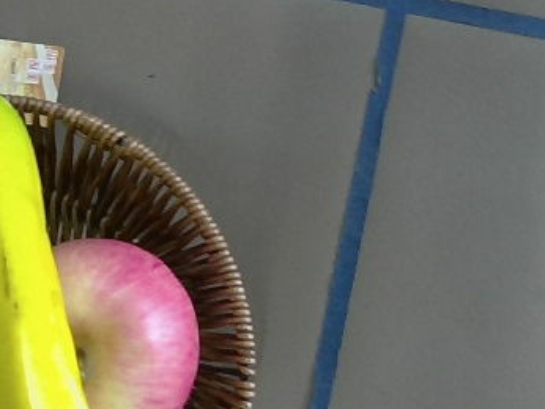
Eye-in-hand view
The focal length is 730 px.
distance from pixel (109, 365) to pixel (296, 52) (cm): 17.4
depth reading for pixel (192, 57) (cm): 35.1
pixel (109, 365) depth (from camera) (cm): 26.1
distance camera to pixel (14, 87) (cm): 34.5
